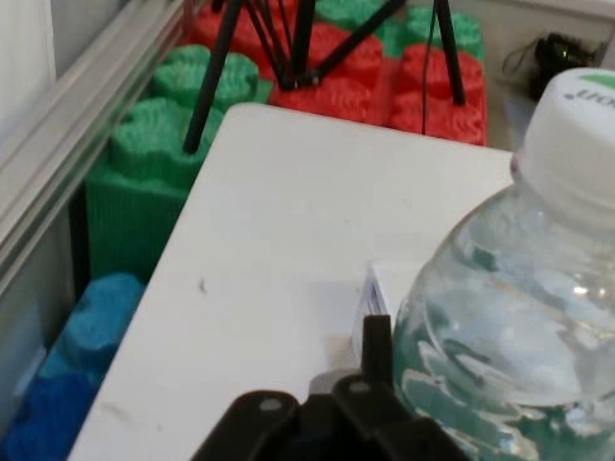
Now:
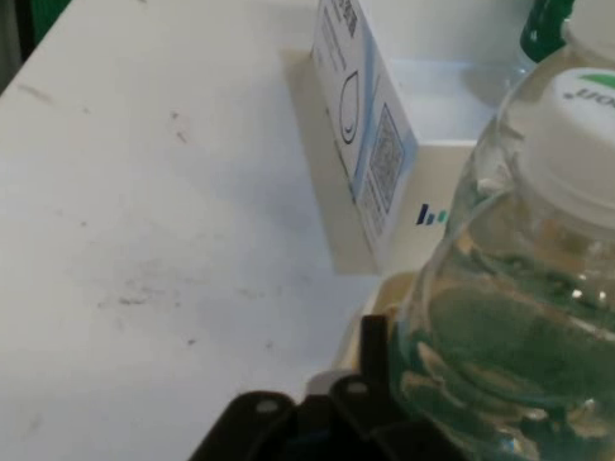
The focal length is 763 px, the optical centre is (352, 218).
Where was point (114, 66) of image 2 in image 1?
[182, 373]
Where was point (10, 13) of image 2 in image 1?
[65, 217]
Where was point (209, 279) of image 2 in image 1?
out of view
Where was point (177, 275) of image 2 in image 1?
out of view
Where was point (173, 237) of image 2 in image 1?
out of view
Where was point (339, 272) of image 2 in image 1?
out of view
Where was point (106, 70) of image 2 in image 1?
[176, 378]
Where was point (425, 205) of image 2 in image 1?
out of view
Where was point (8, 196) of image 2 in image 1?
out of view
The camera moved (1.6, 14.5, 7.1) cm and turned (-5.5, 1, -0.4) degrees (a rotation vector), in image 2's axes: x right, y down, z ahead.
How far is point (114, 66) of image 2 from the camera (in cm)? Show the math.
Same point in image 1: (182, 373)
Lens distortion: small
Corrected for the turn = (182, 373) rotated by (5.5, -1, 0.4) degrees = (170, 297)
Parallax in y = 297 − 66 = 231 px
Pixels from centre = 297 − 218 = 79 px
Depth = (focal length × move down − pixels from centre × move ahead) / parallax = (763 × 14.5 − 79 × 7.1) / 231 = (11063.5 − 560.9) / 231 = 10502.6 / 231 = 45.5 cm
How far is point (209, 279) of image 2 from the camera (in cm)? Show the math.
Same point in image 1: out of view, so can't triangulate
Estimated depth ≈ 35.2 cm
